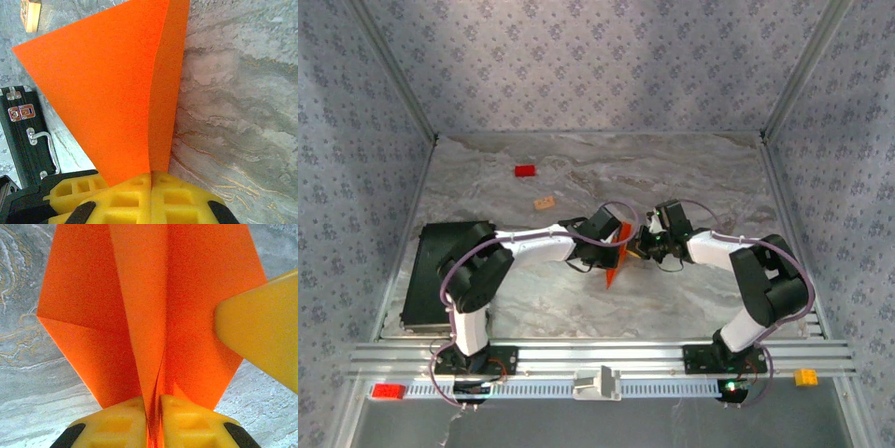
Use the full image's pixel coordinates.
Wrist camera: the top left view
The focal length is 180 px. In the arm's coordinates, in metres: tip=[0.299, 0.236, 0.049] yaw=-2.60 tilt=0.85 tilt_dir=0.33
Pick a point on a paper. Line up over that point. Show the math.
Paper: at (107, 88)
Spot straight below the gripper: (190, 157)
Offset right in the picture ≈ -0.039 m
Offset up in the picture ≈ 0.043 m
Picture right, in the arm's axes = (cos(yaw), sin(yaw)) = (cos(-2.60), sin(-2.60)) = (-0.857, -0.516)
Picture up, in the arm's axes = (-sin(yaw), cos(yaw)) = (0.516, -0.857)
Move = offset right × picture right + offset up × picture up = -0.039 × (-0.857, -0.516) + 0.043 × (0.516, -0.857) = (0.056, -0.017) m
New position = tip + move = (0.299, 0.236) + (0.056, -0.017) = (0.355, 0.219) m
Length of the move = √(0.056² + (-0.017)²) = 0.059 m
Lined up before the move (within 0.02 m)? 0.059 ≥ 0.02, so no
